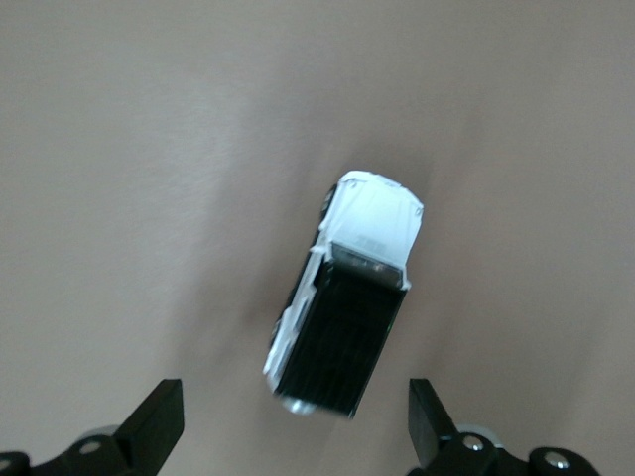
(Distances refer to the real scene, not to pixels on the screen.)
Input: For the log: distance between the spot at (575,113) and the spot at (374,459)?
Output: 255 millimetres
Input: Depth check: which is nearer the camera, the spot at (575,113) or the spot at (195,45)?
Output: the spot at (195,45)
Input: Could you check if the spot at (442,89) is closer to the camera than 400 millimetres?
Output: yes
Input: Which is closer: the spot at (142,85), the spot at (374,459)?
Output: the spot at (142,85)
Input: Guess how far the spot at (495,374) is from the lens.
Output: 252 millimetres
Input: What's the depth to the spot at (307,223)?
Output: 223 millimetres
